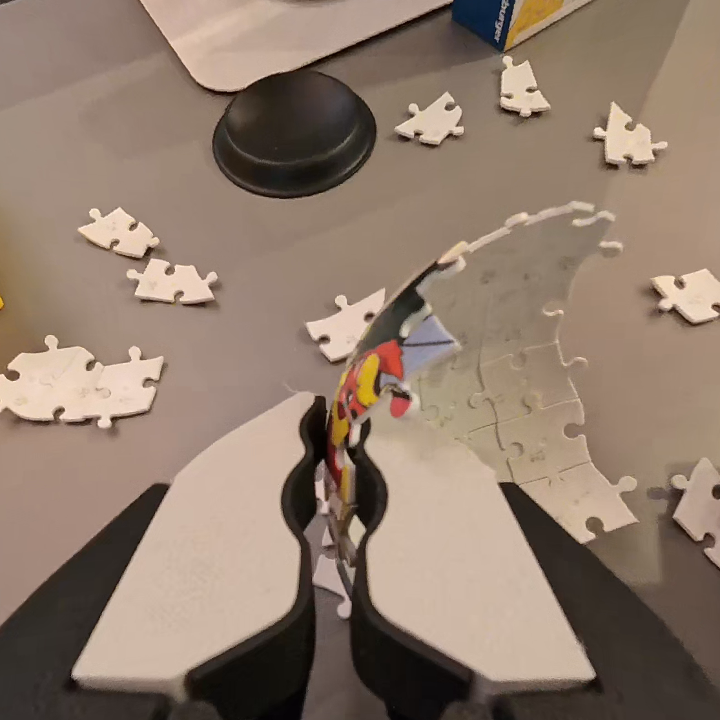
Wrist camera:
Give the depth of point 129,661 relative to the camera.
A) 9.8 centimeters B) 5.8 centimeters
B)
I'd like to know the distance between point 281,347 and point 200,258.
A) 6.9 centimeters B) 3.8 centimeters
A)
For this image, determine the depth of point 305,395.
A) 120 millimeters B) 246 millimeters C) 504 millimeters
A)
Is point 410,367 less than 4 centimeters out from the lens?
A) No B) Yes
A)
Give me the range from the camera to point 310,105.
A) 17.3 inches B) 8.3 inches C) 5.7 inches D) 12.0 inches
D)
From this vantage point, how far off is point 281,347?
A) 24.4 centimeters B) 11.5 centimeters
A)
